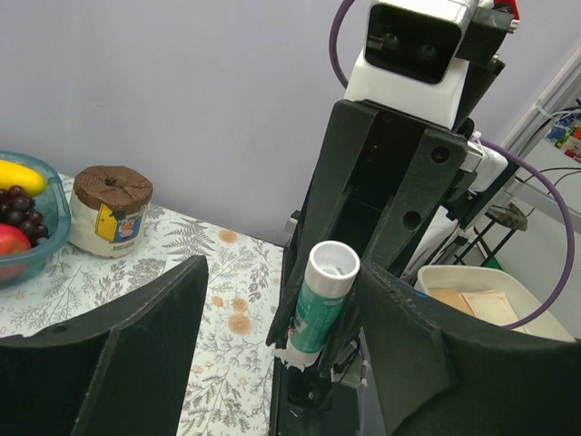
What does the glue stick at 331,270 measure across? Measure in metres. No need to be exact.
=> 0.02 m
